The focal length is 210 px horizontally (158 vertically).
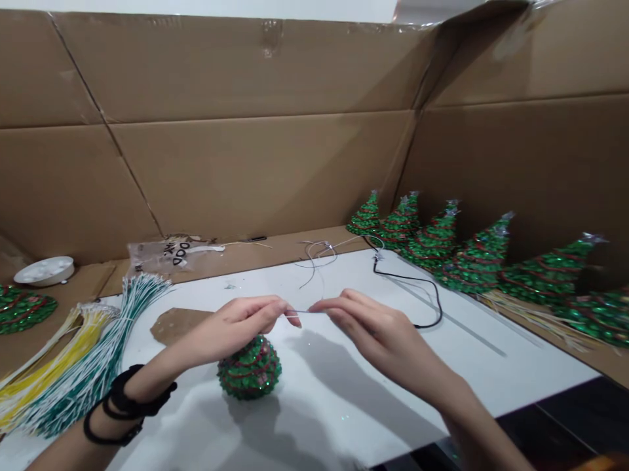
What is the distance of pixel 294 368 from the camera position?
0.338 meters

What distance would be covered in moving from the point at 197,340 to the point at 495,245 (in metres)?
0.547

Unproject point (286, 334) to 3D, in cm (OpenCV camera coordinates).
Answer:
(-5.4, 24.6, 38.9)

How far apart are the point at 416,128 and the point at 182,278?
2.650ft

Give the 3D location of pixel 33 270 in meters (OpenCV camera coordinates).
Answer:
(-0.681, 0.119, 0.339)

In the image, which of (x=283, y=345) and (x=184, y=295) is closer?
(x=283, y=345)

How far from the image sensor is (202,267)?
50.2 cm

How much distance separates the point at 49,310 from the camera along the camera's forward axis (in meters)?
0.307

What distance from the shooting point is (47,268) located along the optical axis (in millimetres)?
357

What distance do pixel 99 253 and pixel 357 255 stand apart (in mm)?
746

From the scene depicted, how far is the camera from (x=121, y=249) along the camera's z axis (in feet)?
1.548

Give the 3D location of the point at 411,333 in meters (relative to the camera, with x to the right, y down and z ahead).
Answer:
(0.080, 0.114, 0.214)

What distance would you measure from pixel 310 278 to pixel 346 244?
0.214 m

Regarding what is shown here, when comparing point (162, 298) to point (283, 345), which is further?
point (162, 298)

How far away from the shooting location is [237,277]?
500mm

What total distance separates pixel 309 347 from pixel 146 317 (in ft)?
1.096

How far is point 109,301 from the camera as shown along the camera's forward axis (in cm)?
36.8

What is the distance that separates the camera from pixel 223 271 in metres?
0.502

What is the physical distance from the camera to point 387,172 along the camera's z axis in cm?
74.2

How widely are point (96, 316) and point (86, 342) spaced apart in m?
0.055
